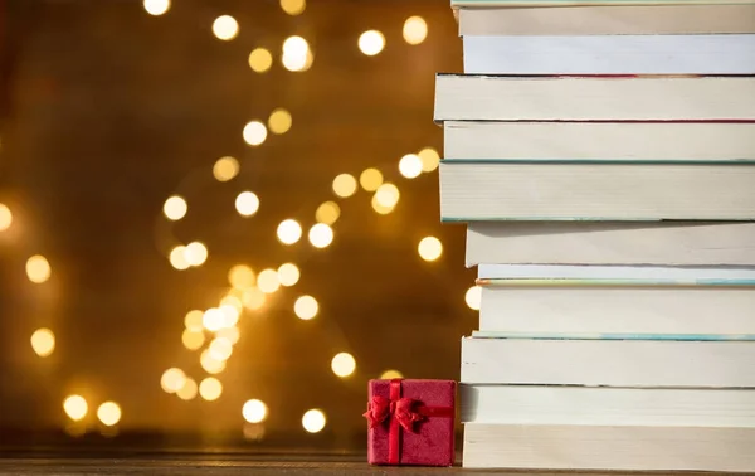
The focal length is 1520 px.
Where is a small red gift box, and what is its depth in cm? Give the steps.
Location: (410, 422)
Edges: (368, 435), (453, 411)
Apparent size = sqrt((453 - 368)^2 + (435 - 411)^2) = 88 px
Physical size: about 5.1 cm
Depth = focal length * physical size / apparent size = 1520 * 5.1 / 88 = 88.1 cm
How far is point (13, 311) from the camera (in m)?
1.033
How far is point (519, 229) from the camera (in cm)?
86.7
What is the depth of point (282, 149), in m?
1.038
